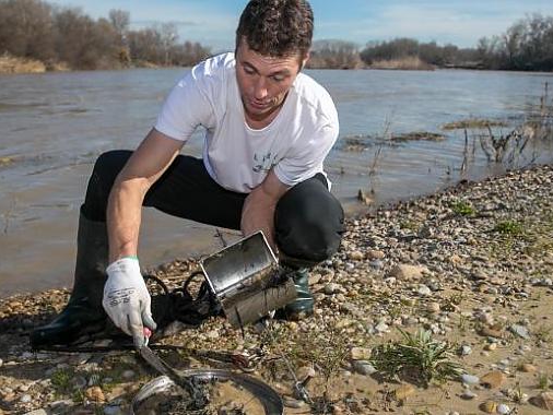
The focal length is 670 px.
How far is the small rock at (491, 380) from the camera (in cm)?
235.7
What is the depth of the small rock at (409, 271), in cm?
361.7
